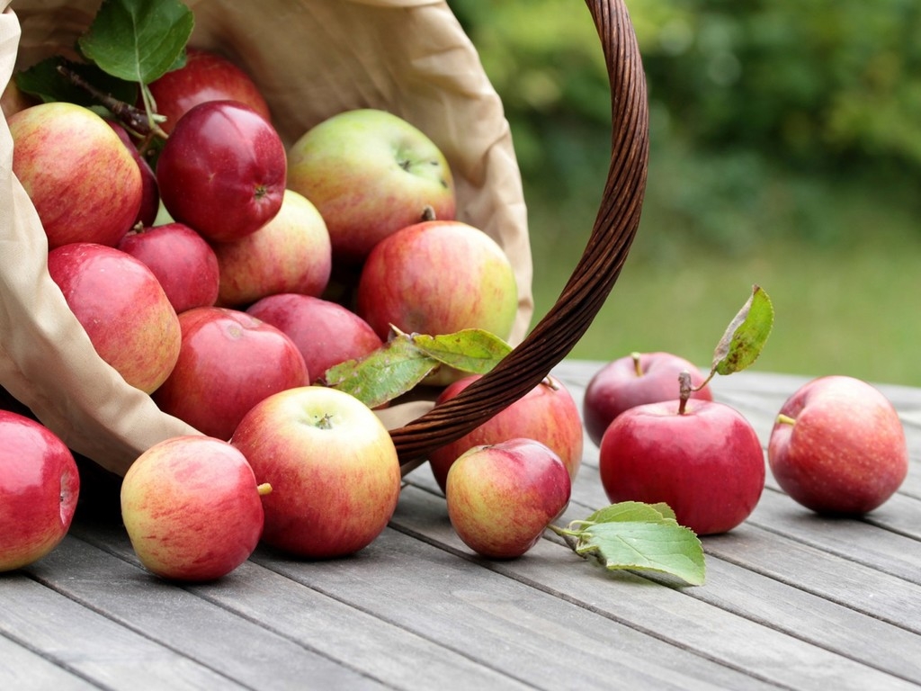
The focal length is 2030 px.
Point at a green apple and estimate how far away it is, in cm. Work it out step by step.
Pixel: (371, 177)
Edges: (290, 164), (453, 192)
Span in pixels = √((453 - 290)² + (192 - 164)²) = 165 px
Real span ≈ 8.3 cm
Depth = focal length × real span / span in pixels = 2030 × 8.3 / 165 = 102.1 cm
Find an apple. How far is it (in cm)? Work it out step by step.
Pixel: (320, 471)
Edges: (283, 391), (357, 550)
Span in pixels = √((357 - 283)² + (550 - 391)²) = 175 px
Real span ≈ 7.0 cm
Depth = focal length × real span / span in pixels = 2030 × 7.0 / 175 = 81.2 cm
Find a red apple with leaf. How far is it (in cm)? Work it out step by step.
Pixel: (694, 443)
Edges: (661, 501), (770, 302)
Span in pixels = √((770 - 661)² + (501 - 302)²) = 227 px
Real span ≈ 9.7 cm
Depth = focal length × real span / span in pixels = 2030 × 9.7 / 227 = 86.7 cm
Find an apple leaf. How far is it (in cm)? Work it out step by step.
Pixel: (639, 540)
Edges: (551, 525), (702, 554)
Span in pixels = √((702 - 551)² + (554 - 525)²) = 154 px
Real span ≈ 6.2 cm
Depth = focal length × real span / span in pixels = 2030 × 6.2 / 154 = 81.7 cm
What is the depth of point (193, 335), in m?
0.860
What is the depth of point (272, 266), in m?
0.942
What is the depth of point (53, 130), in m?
0.847
